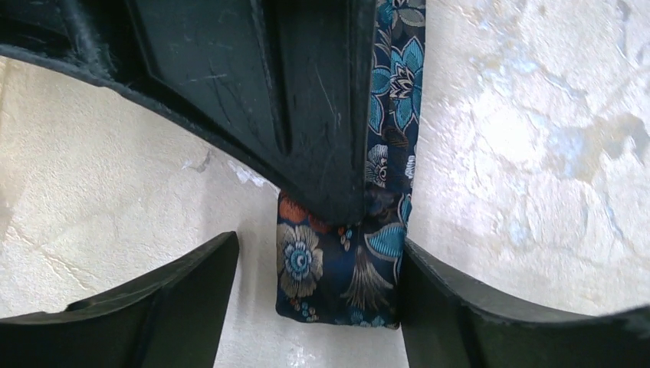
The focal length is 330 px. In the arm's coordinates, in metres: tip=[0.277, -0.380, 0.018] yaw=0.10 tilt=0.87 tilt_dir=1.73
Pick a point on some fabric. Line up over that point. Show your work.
Fabric: at (339, 262)
Going straight down, the gripper lands at: (312, 240)
Error right in the image ≈ 0.014 m
Error up in the image ≈ -0.003 m
Image right, in the arm's axes = (cos(yaw), sin(yaw)) = (cos(0.10), sin(0.10)) = (0.995, 0.100)
Image up, in the arm's axes = (-sin(yaw), cos(yaw)) = (-0.100, 0.995)
Move = error right · image right + error up · image up = 0.014 · (0.995, 0.100) + (-0.003) · (-0.100, 0.995) = (0.014, -0.002) m
Target = tip + move = (0.277, -0.380) + (0.014, -0.002) = (0.291, -0.382) m
Length of the move = √(0.014² + (-0.002)²) = 0.014 m
Already lined up (within 0.02 m)? 0.014 < 0.02, so yes
